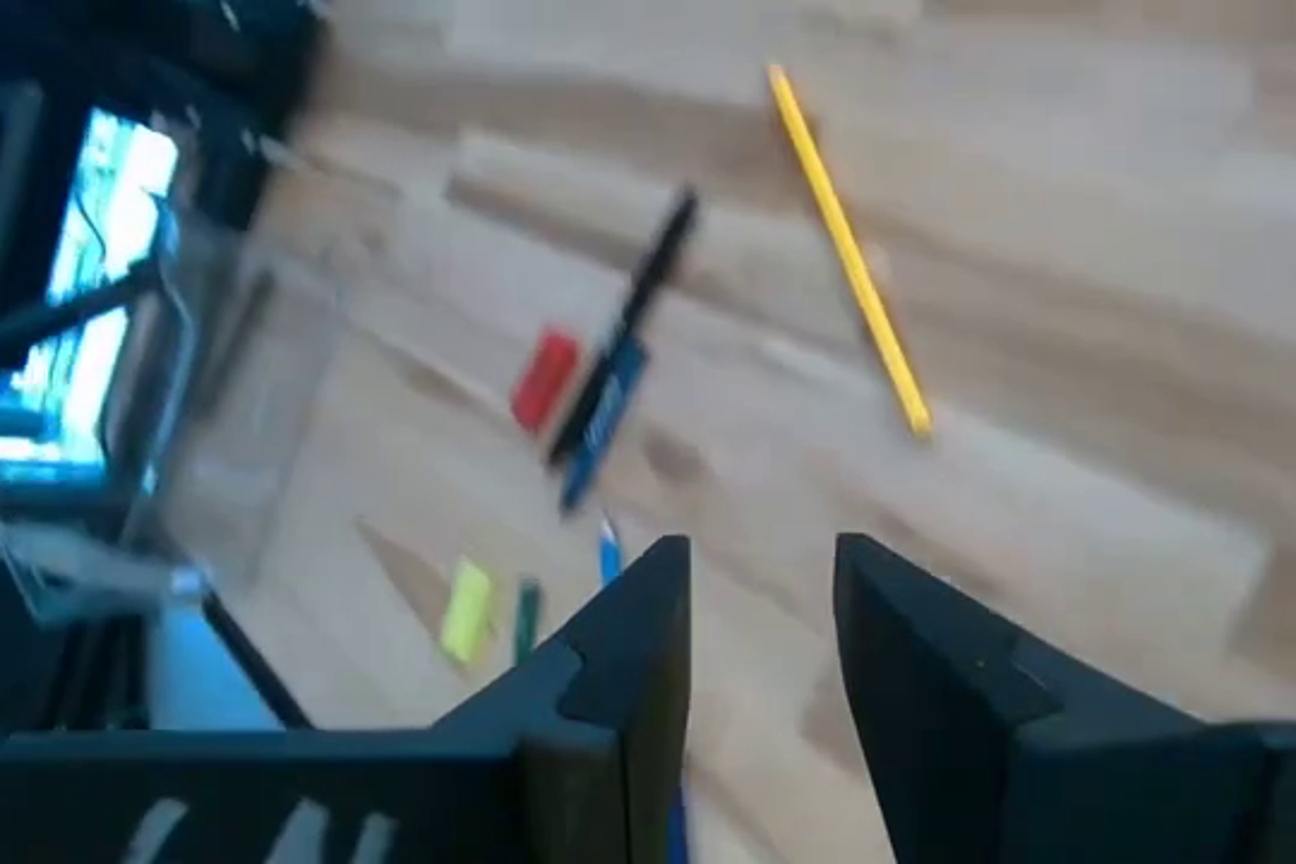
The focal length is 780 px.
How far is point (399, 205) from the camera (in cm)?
48.3
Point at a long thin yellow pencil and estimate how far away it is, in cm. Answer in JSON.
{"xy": [848, 248], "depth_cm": 29.6}
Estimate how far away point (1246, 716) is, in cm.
21.6
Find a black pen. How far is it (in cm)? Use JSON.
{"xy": [646, 270], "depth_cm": 35.4}
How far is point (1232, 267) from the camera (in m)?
0.231
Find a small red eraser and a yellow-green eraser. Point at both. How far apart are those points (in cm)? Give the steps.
Small red eraser: at (543, 378), depth: about 38.9 cm
Yellow-green eraser: at (469, 608), depth: about 39.7 cm
Difference in the image plane: about 12.4 cm
Depth difference = 39.7 - 38.9 = 0.8 cm
Distance = sqrt(difference in the image plane^2 + depth difference^2) = sqrt(12.4^2 + 0.8^2) = 12.4 cm
